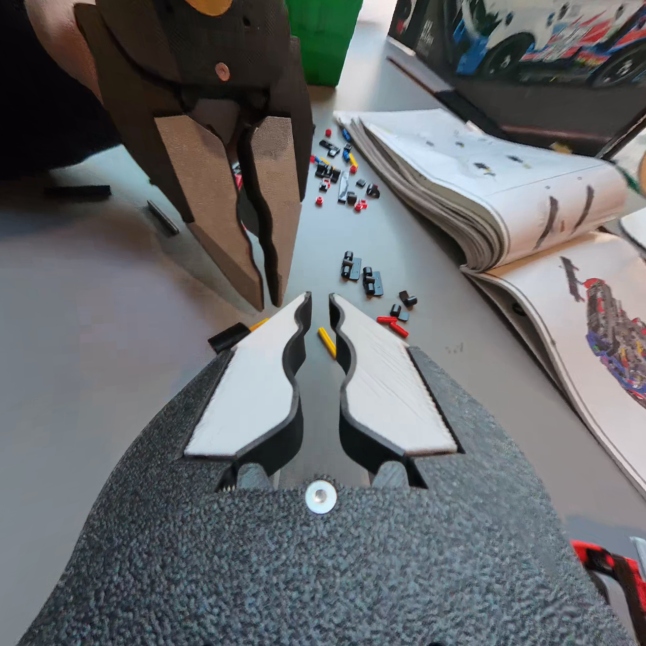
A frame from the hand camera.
<question>depth from camera for pixel (x=180, y=159)
Report lengths in cm. Just the number.</question>
<answer>11.8</answer>
<question>how far away is pixel (x=11, y=608) from the camera in this shot
Report lengths in cm. Just the number.</question>
<answer>10.6</answer>
<question>Tell me the distance from the viewpoint to pixel (x=44, y=321). Report lengths in cm. Just the number.</question>
<answer>16.0</answer>
<question>Distance of pixel (x=525, y=286) relative to pixel (x=180, y=159)? Report lengths in cm. Just the number.</question>
<answer>25.1</answer>
